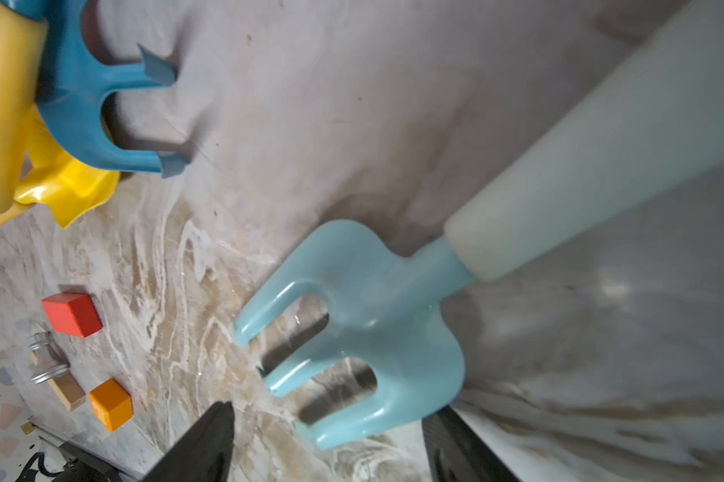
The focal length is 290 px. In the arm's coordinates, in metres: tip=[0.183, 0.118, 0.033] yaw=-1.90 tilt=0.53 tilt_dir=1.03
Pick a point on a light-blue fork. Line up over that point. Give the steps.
Light-blue fork: pixel (369, 334)
Going straight down, the gripper lands at: (360, 370)
Gap right in the picture ≈ 0.007 m
Gap up in the picture ≈ 0.025 m
Picture right, in the arm's axes = (cos(yaw), sin(yaw)) = (cos(-1.90), sin(-1.90)) = (-0.323, -0.946)
Picture up, in the arm's axes = (-sin(yaw), cos(yaw)) = (0.946, -0.323)
Move = gap right × picture right + gap up × picture up = 0.007 × (-0.323, -0.946) + 0.025 × (0.946, -0.323) = (0.021, -0.015) m
Target = tip + move = (0.183, 0.118) + (0.021, -0.015) = (0.204, 0.103) m
Length of the move = √(0.021² + (-0.015)²) = 0.026 m
Lined up before moving (within 0.02 m)? 0.026 ≥ 0.02, so no
